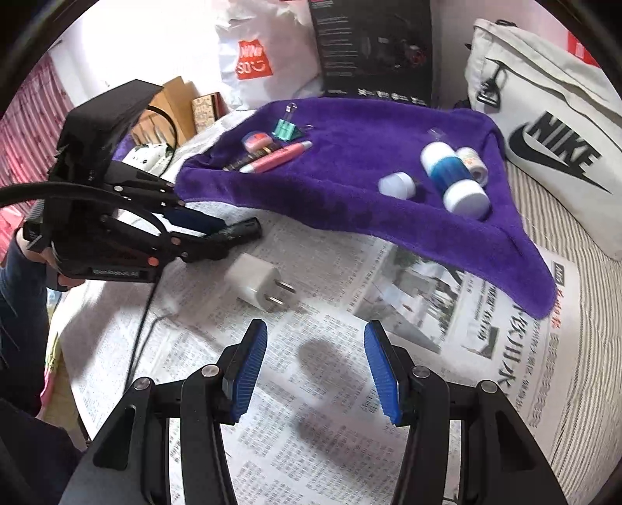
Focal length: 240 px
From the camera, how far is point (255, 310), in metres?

0.159 metres

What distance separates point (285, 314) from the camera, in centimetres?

15.5 centimetres

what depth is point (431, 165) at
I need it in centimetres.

17.7 centimetres

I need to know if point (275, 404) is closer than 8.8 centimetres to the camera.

No

